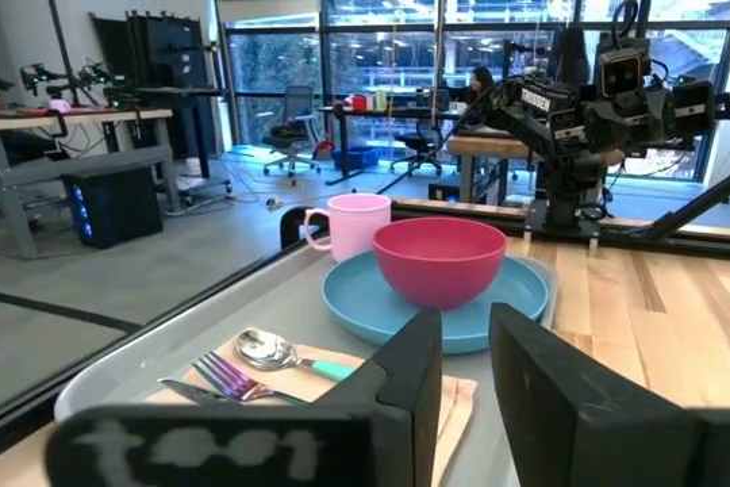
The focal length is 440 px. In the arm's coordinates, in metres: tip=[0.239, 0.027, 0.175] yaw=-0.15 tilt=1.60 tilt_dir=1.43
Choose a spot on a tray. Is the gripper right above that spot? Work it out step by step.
Tray: at (118, 379)
Where the gripper would land: below the picture
Error right in the picture ≈ -0.270 m
Error up in the picture ≈ 0.211 m
Picture right, in the arm's axes = (cos(yaw), sin(yaw)) = (cos(-0.15), sin(-0.15)) = (0.989, -0.149)
Picture up, in the arm's axes = (-sin(yaw), cos(yaw)) = (0.149, 0.989)
Move = error right × picture right + error up × picture up = -0.270 × (0.989, -0.149) + 0.211 × (0.149, 0.989) = (-0.236, 0.249) m
Goal = tip + move = (0.239, 0.027) + (-0.236, 0.249) = (0.003, 0.276) m
Distance to move = √((-0.236)² + 0.249²) = 0.343 m
Lined up (within 0.02 m)? 0.343 ≥ 0.02, so no
